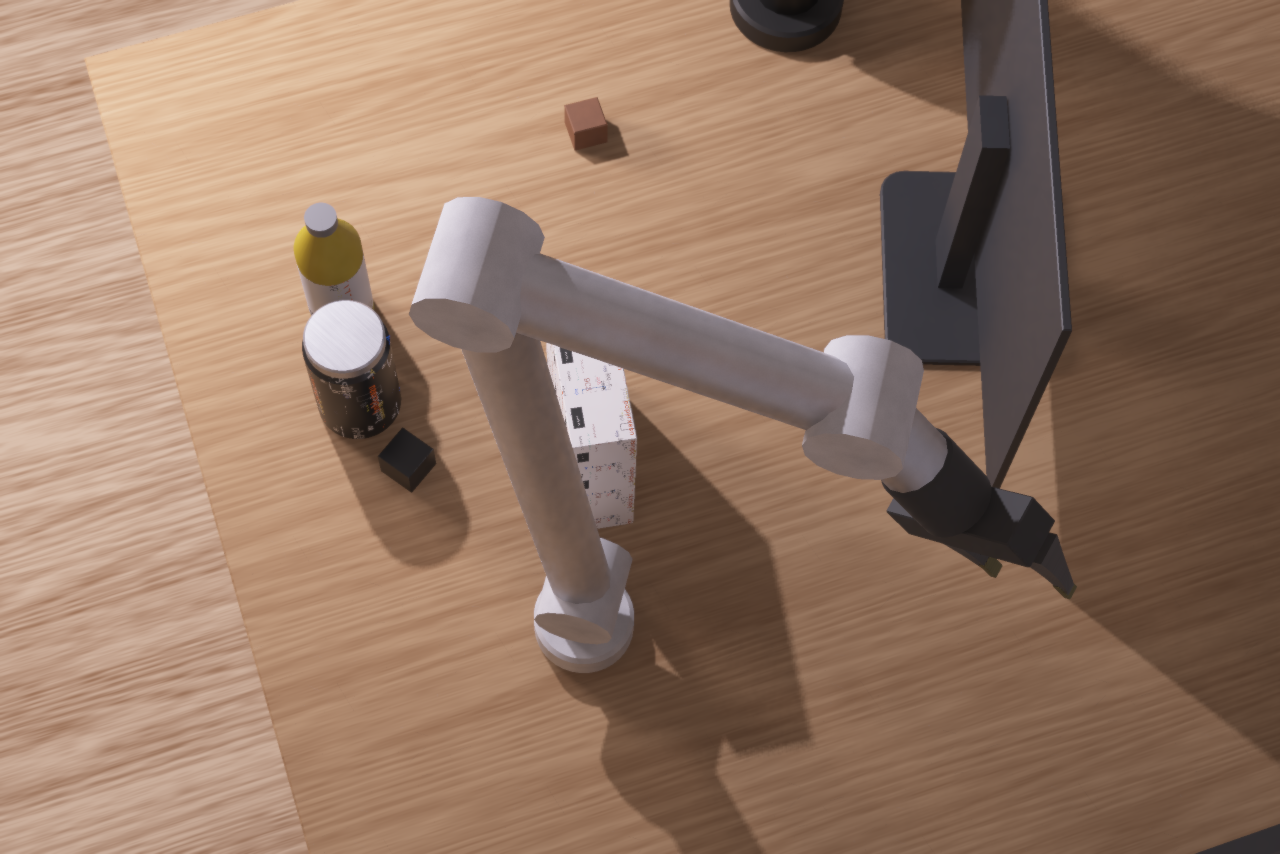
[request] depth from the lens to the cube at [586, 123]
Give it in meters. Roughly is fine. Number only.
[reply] 2.2
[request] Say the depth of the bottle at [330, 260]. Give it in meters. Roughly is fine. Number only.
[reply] 2.0
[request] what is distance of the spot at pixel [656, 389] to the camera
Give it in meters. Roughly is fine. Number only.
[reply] 2.1
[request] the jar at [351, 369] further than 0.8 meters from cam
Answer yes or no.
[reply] yes
